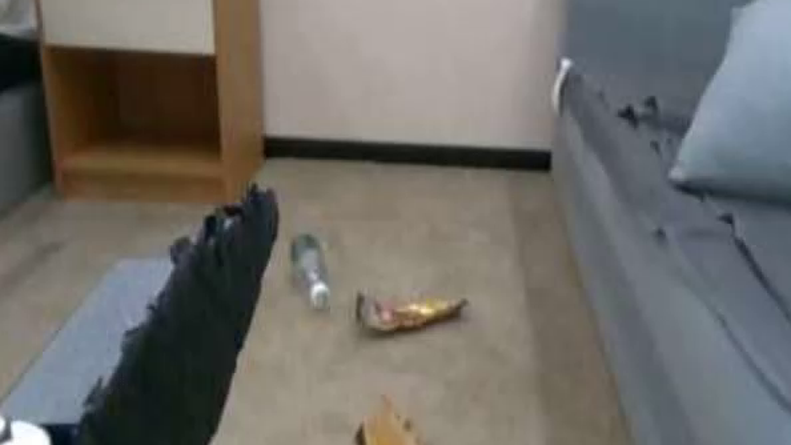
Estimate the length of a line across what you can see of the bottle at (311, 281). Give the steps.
Actual span ≈ 13.8 cm
Opposite edges: (303, 235), (316, 310)
Apparent span = √((316 − 303)² + (310 − 235)²) = 76 px
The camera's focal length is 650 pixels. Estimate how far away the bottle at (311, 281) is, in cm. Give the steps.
Distance from the camera = focal length × actual span ÷ apparent span = 650 × 13.8 ÷ 76 = 118.0 cm
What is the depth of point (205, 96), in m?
1.785
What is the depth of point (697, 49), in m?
1.647
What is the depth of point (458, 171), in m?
1.875
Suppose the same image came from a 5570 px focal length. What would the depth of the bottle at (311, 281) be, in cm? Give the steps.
Distance from the camera = focal length × actual span ÷ apparent span = 5570 × 13.8 ÷ 76 = 1011.4 cm
